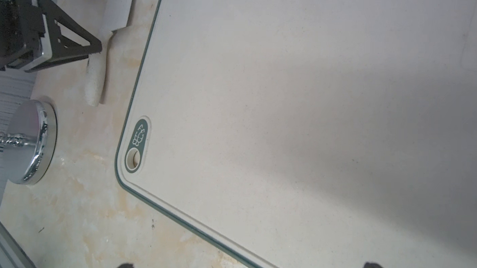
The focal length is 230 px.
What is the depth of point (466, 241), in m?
0.14
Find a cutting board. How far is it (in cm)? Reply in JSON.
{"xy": [354, 119], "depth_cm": 18.1}
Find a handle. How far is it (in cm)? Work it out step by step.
Position in the image: (96, 64)
Endpoints: (90, 105), (103, 31)
Apparent size = √((103 − 90)² + (105 − 31)²) = 75 px
Actual size ≈ 11.4 cm
Distance = focal length × actual size / apparent size = 230 × 11.4 / 75 = 35.0 cm
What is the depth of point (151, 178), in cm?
27.7
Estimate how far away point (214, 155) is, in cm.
23.9
